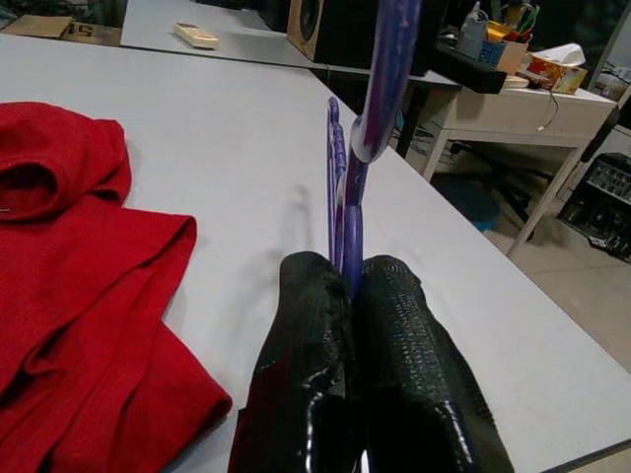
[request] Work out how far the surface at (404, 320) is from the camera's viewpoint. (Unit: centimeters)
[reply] 6.8 cm
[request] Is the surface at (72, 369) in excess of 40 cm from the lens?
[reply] no
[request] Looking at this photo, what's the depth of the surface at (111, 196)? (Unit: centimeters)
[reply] 29.3 cm
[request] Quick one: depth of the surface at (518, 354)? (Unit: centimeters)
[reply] 25.4 cm
